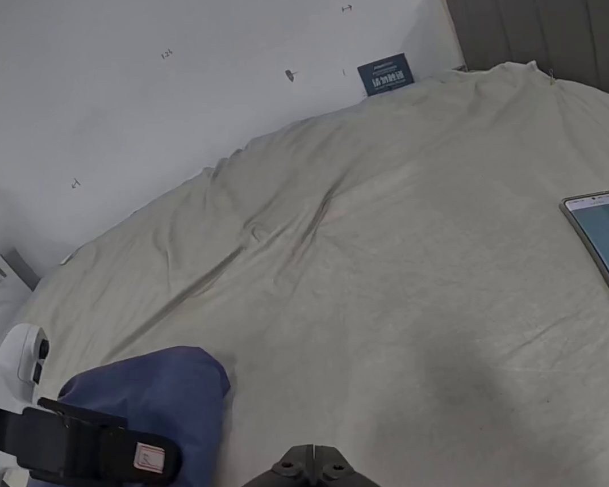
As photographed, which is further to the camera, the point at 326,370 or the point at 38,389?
the point at 38,389

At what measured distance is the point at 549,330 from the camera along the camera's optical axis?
178 mm

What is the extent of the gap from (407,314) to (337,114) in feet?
2.69

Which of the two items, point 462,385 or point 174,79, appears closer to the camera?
point 462,385

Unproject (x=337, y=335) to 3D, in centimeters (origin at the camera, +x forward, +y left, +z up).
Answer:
(25.8, -2.8, -7.5)

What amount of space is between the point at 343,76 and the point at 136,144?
79.9 centimetres

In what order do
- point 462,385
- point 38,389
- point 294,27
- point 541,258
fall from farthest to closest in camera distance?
point 294,27 → point 38,389 → point 541,258 → point 462,385

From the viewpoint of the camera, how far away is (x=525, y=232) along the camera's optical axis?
25.6 cm

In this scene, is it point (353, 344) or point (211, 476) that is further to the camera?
point (353, 344)

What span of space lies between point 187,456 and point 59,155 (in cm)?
144.5

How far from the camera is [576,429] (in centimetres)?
12.0

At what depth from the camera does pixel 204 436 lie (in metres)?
0.20

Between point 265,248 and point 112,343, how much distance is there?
26.8 cm

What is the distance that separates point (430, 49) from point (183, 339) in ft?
3.88

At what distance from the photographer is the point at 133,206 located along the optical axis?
1.25 metres

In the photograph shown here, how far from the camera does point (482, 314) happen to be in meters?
0.22

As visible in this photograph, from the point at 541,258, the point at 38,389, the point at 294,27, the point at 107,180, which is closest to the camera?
the point at 541,258

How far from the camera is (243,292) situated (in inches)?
14.25

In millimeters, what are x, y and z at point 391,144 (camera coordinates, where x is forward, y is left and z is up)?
(518, -143, 169)

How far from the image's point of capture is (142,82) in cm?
101.6

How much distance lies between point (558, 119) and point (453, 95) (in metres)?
0.31

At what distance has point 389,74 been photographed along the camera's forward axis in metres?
1.04

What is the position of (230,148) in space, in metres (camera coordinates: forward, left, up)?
(1.163, 0.270, 0.359)
